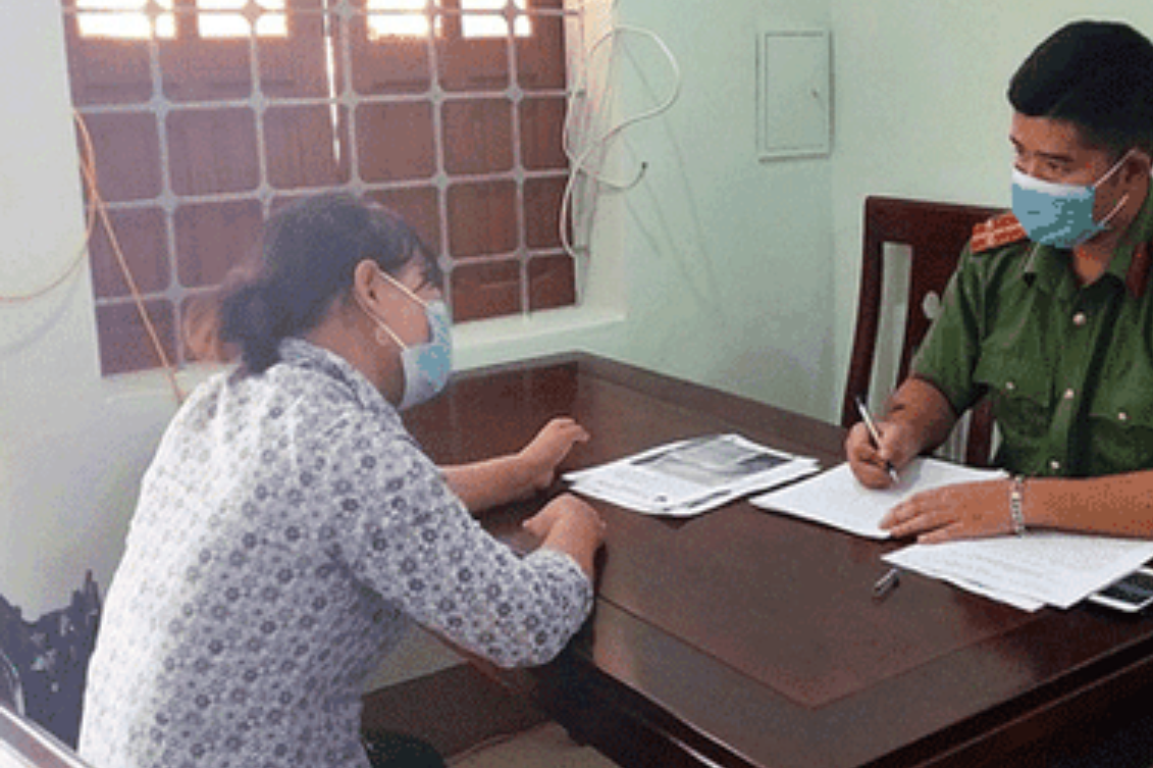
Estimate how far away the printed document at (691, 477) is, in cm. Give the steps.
Opposite edges: (564, 481), (818, 464)
Actual size ≈ 30.4 cm
Size in pixels = √((818 - 564)² + (481 - 464)²) = 255 px
Focal length ≈ 1360 px
Distance from the camera = focal length × actual size / size in pixels = 1360 × 30.4 / 255 = 162.1 cm
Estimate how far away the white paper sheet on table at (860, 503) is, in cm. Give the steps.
Opposite edges: (763, 494), (999, 478)
Actual size ≈ 26.8 cm
Size in pixels = √((999 - 763)² + (494 - 478)²) = 237 px
Distance from the camera = focal length × actual size / size in pixels = 1360 × 26.8 / 237 = 153.8 cm
